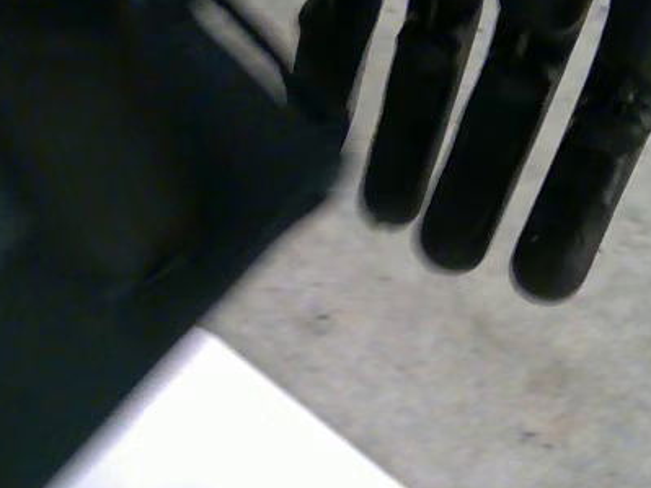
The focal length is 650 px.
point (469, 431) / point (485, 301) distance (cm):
11.4
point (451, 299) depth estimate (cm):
53.1
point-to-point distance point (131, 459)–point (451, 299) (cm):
27.9
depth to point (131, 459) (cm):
38.4
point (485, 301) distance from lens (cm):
52.3
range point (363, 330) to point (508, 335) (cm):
12.3
